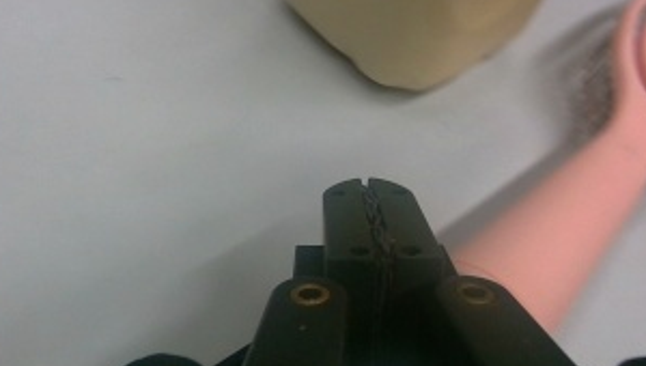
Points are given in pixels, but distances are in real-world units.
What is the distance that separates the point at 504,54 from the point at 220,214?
0.137m

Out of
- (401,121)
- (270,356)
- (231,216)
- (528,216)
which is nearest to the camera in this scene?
(270,356)

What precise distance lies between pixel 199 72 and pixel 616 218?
141mm

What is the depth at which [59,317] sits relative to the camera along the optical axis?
11.7 centimetres

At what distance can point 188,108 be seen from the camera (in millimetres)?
160

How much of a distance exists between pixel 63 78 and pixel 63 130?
0.023 metres

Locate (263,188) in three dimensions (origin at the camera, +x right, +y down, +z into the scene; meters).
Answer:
(-0.019, 0.002, 0.146)

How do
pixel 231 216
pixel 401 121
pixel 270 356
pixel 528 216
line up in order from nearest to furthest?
pixel 270 356
pixel 528 216
pixel 231 216
pixel 401 121

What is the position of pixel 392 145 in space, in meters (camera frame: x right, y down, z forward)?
(0.024, -0.013, 0.163)

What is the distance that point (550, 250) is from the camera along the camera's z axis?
0.110m

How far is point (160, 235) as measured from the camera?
0.133 meters

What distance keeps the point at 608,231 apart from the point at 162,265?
12.1 centimetres

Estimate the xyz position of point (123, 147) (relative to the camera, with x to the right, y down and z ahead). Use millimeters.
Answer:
(-63, -11, 148)

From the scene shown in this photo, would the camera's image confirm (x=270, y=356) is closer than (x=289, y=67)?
Yes

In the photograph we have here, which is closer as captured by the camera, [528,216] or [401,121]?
[528,216]

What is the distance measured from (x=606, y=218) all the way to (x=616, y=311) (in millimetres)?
35

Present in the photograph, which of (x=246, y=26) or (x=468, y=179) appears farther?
(x=246, y=26)

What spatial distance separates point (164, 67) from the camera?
0.555 feet

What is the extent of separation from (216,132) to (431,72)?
0.076m

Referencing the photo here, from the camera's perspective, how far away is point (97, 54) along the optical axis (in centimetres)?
16.8

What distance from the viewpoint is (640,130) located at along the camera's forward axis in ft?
0.488

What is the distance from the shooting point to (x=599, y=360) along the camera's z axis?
12.9 centimetres

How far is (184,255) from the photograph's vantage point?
131 millimetres
